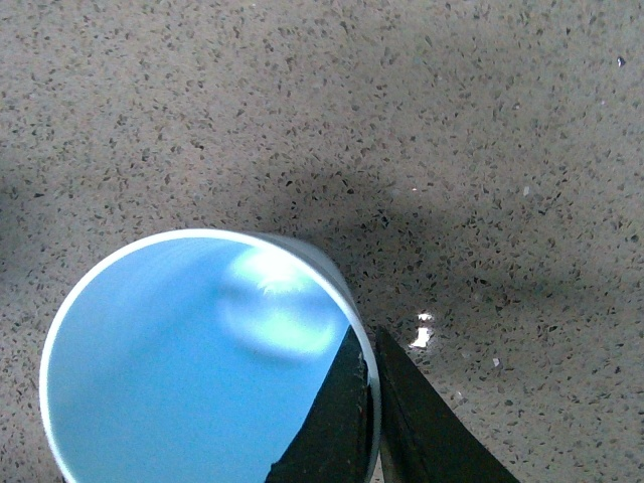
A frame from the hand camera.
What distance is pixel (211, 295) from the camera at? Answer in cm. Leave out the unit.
16.1
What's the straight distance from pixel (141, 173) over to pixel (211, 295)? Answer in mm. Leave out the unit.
63
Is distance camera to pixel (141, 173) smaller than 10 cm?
No.
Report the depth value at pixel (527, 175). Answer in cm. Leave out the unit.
15.9
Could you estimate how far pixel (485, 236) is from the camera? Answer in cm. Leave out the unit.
16.2
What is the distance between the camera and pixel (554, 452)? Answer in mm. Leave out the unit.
164
